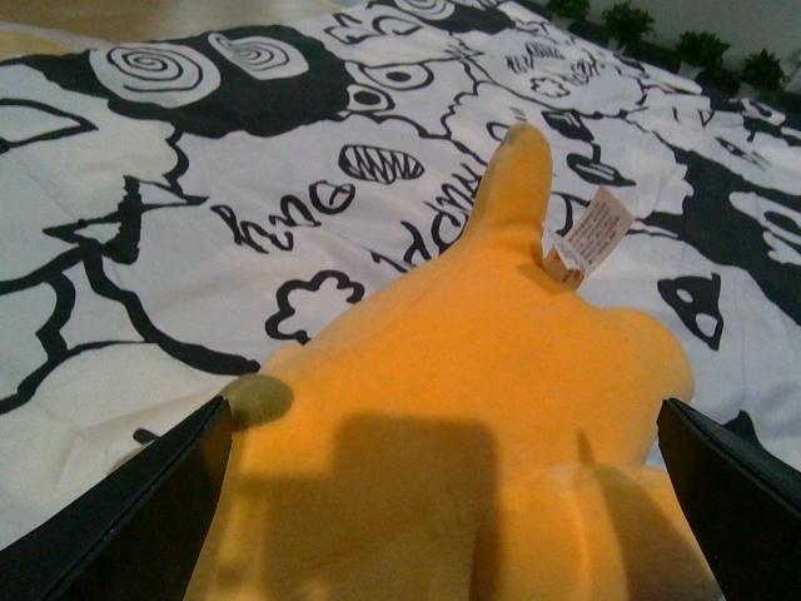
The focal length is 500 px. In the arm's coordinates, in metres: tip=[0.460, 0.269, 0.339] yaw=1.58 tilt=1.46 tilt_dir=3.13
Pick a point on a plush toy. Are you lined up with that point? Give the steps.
Plush toy: at (452, 447)
Where the gripper would land if lowered vertically: (405, 512)
Error right in the image ≈ 0.012 m
Error up in the image ≈ 0.018 m
Image right, in the arm's axes = (cos(yaw), sin(yaw)) = (cos(1.58), sin(1.58)) = (-0.009, 1.000)
Image up, in the arm's axes = (-sin(yaw), cos(yaw)) = (-1.000, -0.009)
Move = error right * image right + error up * image up = 0.012 * (-0.009, 1.000) + 0.018 * (-1.000, -0.009) = (-0.018, 0.012) m
Target = tip + move = (0.460, 0.269) + (-0.018, 0.012) = (0.442, 0.281) m
Length of the move = sqrt((-0.018)^2 + 0.012^2) = 0.022 m
Lined up (within 0.02 m)? 0.022 >= 0.02, so no
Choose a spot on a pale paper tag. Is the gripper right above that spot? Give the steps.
Pale paper tag: at (573, 257)
Where the gripper would land if lowered vertically: (405, 512)
Error right in the image ≈ 0.063 m
Error up in the image ≈ 0.101 m
Image right, in the arm's axes = (cos(yaw), sin(yaw)) = (cos(1.58), sin(1.58)) = (-0.009, 1.000)
Image up, in the arm's axes = (-sin(yaw), cos(yaw)) = (-1.000, -0.009)
Move = error right * image right + error up * image up = 0.063 * (-0.009, 1.000) + 0.101 * (-1.000, -0.009) = (-0.102, 0.062) m
Target = tip + move = (0.460, 0.269) + (-0.102, 0.062) = (0.358, 0.331) m
Length of the move = sqrt((-0.102)^2 + 0.062^2) = 0.119 m
Lined up (within 0.02 m)? 0.119 >= 0.02, so no
